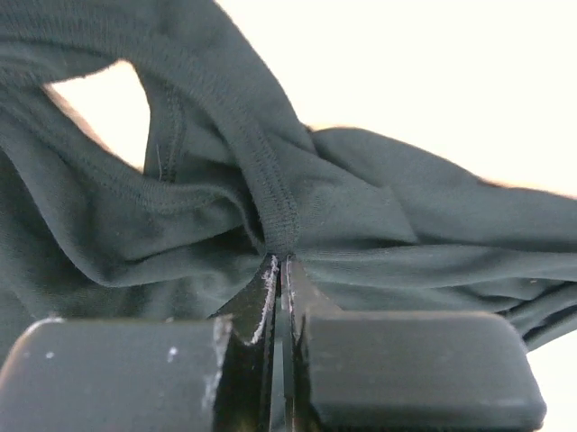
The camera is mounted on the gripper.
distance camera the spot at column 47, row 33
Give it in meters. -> Roughly 0.122 meters.
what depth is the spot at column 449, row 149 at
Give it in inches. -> Roughly 7.8 inches.
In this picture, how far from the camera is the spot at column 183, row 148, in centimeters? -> Roughly 15.1 centimeters.
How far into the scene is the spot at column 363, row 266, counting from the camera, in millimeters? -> Roughly 199 millimeters.
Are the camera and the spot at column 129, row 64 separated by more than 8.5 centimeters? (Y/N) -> Y.
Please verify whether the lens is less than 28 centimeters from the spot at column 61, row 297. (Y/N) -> Y.
